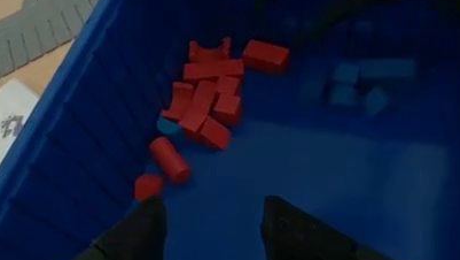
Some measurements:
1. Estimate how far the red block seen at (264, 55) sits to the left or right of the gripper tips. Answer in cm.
right 10.1 cm
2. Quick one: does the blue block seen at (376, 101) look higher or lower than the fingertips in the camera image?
higher
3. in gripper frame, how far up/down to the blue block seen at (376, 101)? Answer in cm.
down 5.0 cm
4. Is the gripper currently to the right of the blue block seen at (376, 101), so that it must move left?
nope
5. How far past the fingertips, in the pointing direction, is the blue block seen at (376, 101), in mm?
about 359 mm
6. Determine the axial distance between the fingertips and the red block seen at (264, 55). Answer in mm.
about 434 mm
